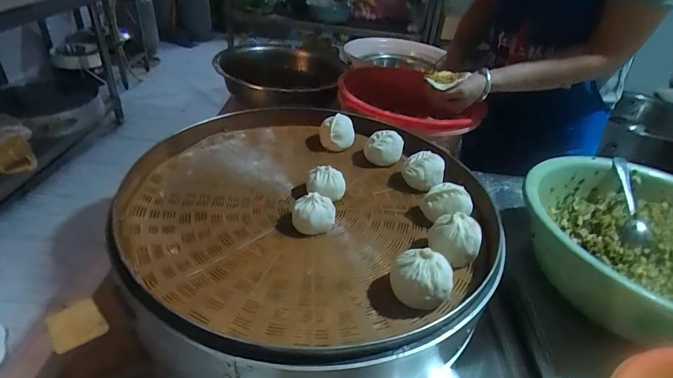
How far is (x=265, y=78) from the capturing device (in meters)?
1.039

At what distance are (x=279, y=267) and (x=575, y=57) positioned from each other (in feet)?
2.013

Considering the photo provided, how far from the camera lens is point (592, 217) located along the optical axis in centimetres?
61.4

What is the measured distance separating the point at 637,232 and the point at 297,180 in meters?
0.524

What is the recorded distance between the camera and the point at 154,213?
495 mm

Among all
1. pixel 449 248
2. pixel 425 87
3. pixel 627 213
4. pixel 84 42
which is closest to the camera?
pixel 449 248

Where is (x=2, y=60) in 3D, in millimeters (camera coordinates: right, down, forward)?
(-1891, -729, 2161)

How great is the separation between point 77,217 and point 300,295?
168.2 cm

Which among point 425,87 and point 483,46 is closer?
point 425,87

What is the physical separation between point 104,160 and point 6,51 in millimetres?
1009

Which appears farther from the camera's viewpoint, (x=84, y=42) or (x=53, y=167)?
(x=84, y=42)

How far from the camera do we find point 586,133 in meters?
0.828

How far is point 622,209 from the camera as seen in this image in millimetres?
603

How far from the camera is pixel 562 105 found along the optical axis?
30.05 inches

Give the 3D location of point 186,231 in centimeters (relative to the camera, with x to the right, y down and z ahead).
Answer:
(-19.0, 5.4, 48.2)

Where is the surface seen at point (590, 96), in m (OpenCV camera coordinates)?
(0.496, -0.182, 0.745)

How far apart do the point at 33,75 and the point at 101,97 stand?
446 mm

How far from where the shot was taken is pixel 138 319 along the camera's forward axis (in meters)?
0.384

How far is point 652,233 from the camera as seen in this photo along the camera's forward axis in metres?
0.572

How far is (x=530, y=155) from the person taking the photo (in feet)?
2.907

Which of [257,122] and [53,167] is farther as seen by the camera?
[53,167]

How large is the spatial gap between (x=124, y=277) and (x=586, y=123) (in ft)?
2.890

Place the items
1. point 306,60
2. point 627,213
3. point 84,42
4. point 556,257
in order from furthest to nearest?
point 84,42 > point 306,60 > point 627,213 > point 556,257
